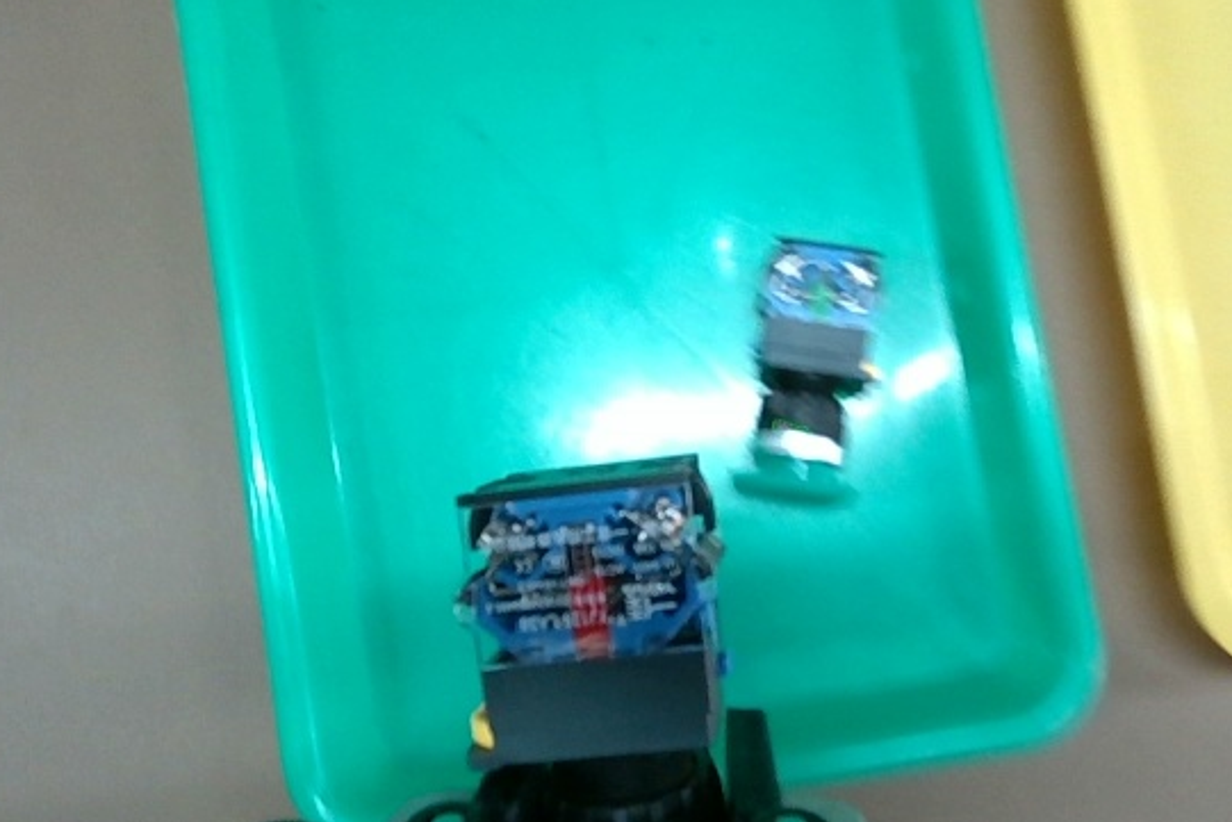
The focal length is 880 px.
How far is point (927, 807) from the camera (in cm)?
28.7
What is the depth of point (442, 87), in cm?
30.1
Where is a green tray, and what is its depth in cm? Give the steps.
Pixel: (520, 130)
Endpoints: (231, 373), (1023, 261)
Apparent size = sqrt((1023 - 231)**2 + (373 - 261)**2) = 800 px
Real size ~ 24.6 cm
Depth = focal length * real size / apparent size = 880 * 24.6 / 800 = 27.1 cm
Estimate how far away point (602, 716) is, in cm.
11.8
